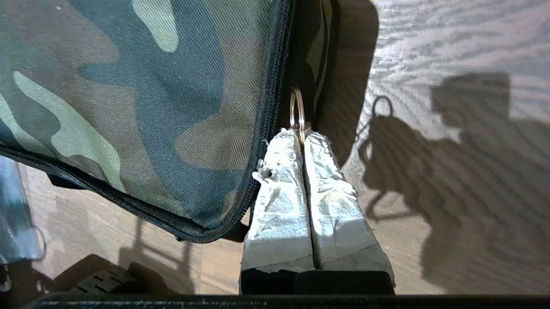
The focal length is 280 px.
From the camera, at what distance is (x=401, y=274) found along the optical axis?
0.301 meters

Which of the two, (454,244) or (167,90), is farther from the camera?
(454,244)

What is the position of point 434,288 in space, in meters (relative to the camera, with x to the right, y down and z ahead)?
(0.167, 0.139, 0.290)

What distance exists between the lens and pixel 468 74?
0.239 m

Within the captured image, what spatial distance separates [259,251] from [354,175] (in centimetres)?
24.0

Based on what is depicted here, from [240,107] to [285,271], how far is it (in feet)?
0.305

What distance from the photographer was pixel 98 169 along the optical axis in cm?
19.7

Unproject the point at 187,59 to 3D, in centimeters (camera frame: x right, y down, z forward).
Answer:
(-4.5, -5.0, 14.0)

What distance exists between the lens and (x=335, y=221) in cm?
8.2

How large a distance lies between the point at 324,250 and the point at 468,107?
0.791 ft

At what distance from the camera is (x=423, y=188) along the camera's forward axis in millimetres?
274

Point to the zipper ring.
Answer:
[296,112]

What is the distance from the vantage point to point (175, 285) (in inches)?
17.58

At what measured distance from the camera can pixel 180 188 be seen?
0.170 meters

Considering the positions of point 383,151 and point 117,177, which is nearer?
point 117,177

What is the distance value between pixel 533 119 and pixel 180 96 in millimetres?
277

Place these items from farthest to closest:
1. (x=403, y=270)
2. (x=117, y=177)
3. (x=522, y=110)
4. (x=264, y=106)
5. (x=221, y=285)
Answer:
1. (x=221, y=285)
2. (x=403, y=270)
3. (x=522, y=110)
4. (x=117, y=177)
5. (x=264, y=106)

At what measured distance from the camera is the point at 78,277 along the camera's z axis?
0.562 m
